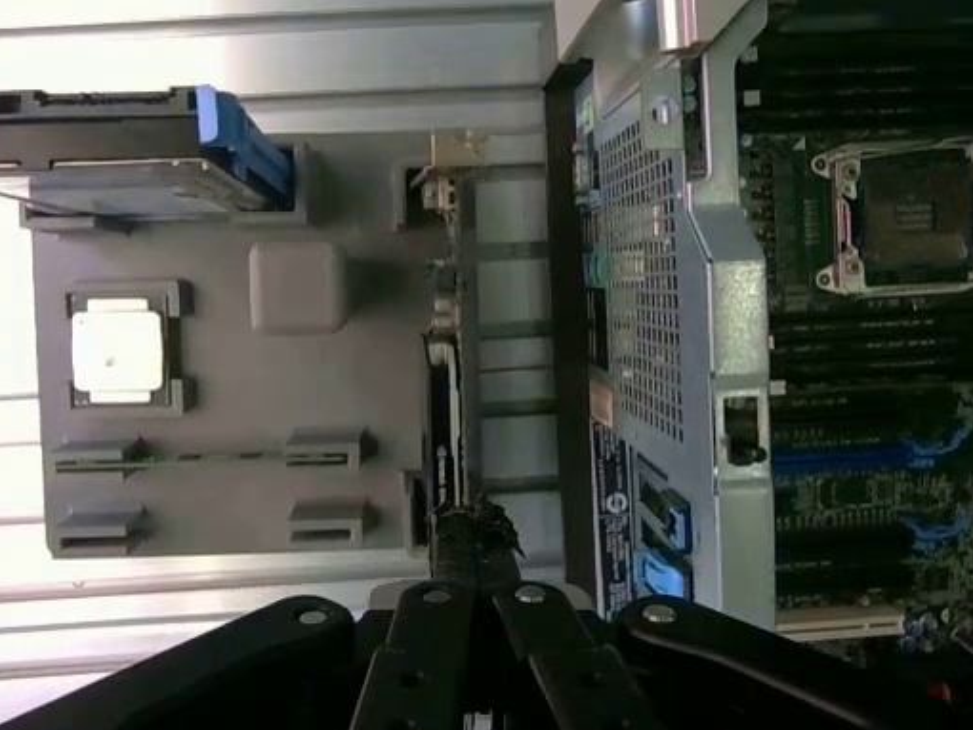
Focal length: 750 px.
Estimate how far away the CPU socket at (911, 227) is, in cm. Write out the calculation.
Actual size ≈ 7.4 cm
Endpoints: (908, 142), (914, 295)
Apparent size = √((914 - 908)² + (295 - 142)²) = 153 px
Depth = focal length · actual size / apparent size = 750 · 7.4 / 153 = 36.3 cm
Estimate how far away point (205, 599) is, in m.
0.381
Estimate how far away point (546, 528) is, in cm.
38.3
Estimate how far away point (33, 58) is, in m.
0.370
